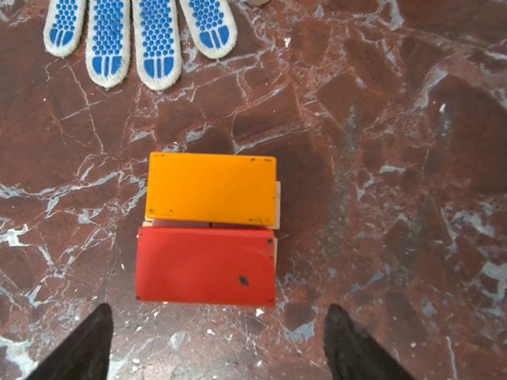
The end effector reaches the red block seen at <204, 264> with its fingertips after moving 0 cm left, 0 cm up and 2 cm forward.
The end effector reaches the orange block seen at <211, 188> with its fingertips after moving 0 cm left, 3 cm up and 4 cm forward.
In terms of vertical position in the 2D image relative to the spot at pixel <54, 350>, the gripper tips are further up.
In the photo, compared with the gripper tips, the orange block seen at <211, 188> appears higher.
